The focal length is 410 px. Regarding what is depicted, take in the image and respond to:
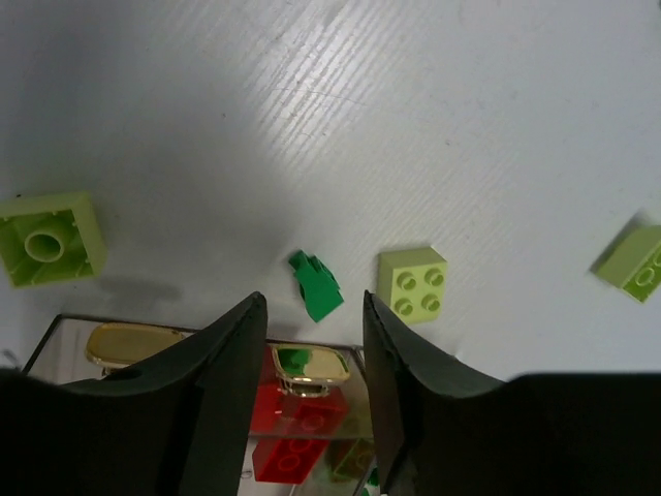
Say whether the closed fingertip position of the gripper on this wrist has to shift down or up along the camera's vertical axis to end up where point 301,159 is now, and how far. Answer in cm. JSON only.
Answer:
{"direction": "up", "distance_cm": 6.1}

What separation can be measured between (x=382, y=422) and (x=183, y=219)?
0.131 metres

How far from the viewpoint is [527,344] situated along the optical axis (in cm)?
29.2

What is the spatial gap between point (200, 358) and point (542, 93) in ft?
0.694

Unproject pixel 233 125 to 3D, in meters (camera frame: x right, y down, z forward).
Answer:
(-0.042, -0.056, 0.175)

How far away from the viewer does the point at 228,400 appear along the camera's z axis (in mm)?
102

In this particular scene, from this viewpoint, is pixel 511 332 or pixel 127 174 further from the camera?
pixel 511 332

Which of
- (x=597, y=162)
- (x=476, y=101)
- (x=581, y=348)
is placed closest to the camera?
(x=476, y=101)

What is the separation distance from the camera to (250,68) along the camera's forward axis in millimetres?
167

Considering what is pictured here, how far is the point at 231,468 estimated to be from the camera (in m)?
0.106

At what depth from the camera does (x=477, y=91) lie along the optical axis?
0.648 ft

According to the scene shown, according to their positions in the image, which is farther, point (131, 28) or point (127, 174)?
point (127, 174)

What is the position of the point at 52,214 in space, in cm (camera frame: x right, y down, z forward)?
(-11.0, -1.6, 15.8)

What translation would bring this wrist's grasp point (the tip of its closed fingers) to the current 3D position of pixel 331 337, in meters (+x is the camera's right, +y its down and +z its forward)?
(0.006, 0.033, 0.091)

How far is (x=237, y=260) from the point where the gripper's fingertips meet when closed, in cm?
6.8

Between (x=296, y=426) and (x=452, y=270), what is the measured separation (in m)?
0.127

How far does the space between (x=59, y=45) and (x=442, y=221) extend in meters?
0.189

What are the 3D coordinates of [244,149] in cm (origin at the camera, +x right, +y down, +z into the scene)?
(-3.9, -4.7, 18.0)

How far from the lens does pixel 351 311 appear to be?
0.775 ft

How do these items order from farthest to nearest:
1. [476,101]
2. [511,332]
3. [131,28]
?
[511,332], [476,101], [131,28]

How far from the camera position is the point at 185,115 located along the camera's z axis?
16.8 cm

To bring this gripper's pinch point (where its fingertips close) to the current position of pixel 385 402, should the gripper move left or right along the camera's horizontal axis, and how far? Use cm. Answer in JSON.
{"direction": "right", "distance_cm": 1.9}

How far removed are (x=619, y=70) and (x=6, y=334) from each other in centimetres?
33.6

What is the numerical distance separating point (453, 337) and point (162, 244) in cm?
18.9

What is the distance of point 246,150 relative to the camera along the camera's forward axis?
18.1 centimetres

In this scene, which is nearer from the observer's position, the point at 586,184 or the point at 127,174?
the point at 127,174

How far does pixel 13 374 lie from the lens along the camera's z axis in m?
0.037
